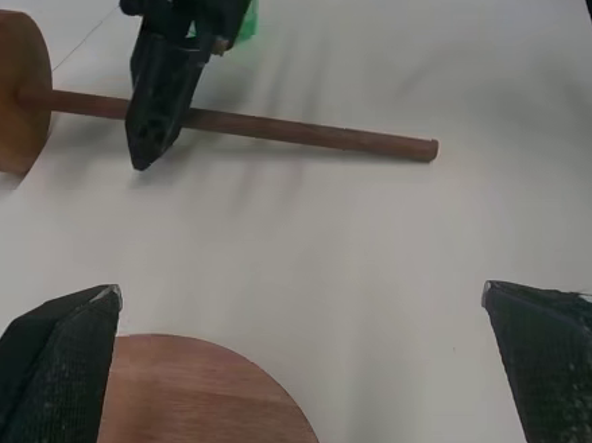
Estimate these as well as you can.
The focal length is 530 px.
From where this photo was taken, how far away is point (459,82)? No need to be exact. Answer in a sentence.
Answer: It's 368 millimetres away.
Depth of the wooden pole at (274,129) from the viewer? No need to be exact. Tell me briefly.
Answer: 304 millimetres.
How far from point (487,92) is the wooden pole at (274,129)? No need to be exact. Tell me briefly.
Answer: Straight line: 150 millimetres.
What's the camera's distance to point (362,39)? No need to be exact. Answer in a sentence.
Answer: It's 415 millimetres away.
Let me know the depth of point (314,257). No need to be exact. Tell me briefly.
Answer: Maybe 258 millimetres.
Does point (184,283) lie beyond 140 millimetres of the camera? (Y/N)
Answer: Y
